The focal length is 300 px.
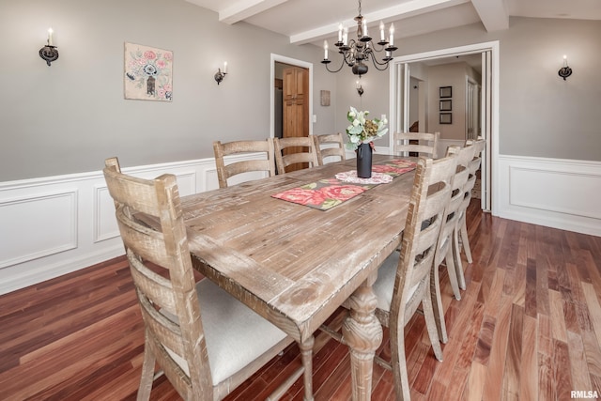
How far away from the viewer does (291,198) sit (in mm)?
1548

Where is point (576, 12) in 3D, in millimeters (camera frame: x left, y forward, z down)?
(-2598, 2854, -1770)

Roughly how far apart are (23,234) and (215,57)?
235cm

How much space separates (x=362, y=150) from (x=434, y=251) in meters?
0.92

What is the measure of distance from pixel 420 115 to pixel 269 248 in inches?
268

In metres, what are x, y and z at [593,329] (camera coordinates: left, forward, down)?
(-1.62, 1.67, 0.71)

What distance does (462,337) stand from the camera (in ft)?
5.37

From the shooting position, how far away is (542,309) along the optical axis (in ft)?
6.13

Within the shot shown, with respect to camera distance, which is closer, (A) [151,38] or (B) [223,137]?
(A) [151,38]

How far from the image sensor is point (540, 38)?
10.7ft

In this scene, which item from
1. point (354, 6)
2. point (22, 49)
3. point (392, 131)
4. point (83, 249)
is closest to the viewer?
point (22, 49)

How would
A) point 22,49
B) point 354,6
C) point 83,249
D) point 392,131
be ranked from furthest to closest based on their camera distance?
point 392,131 > point 354,6 > point 83,249 > point 22,49

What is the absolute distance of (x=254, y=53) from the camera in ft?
12.1

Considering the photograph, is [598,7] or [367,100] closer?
[598,7]

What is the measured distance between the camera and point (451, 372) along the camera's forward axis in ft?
4.61

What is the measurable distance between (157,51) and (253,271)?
9.05 feet

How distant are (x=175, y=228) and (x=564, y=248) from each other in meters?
3.49

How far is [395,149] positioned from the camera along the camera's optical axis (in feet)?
11.1

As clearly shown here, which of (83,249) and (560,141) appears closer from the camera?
(83,249)

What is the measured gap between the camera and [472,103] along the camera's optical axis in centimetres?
706

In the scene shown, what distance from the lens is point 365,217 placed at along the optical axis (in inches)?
49.6

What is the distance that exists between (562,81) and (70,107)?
465cm

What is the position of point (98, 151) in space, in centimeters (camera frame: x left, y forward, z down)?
(169, 253, -41)
